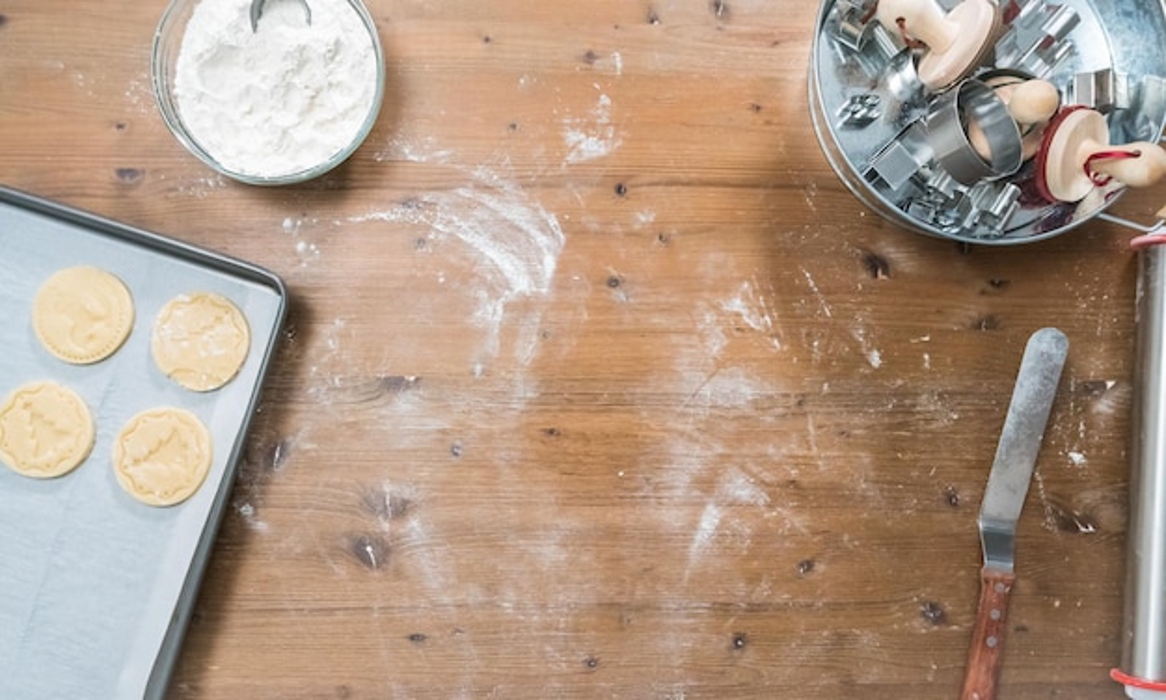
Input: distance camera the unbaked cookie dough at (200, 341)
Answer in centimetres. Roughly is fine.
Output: 101 cm
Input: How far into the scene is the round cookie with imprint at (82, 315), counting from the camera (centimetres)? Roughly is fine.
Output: 101 cm
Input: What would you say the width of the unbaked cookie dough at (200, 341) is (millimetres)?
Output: 64 mm
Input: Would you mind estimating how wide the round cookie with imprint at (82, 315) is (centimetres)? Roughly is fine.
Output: 7 cm
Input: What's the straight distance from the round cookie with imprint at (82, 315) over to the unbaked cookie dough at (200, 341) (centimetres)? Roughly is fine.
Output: 8 cm
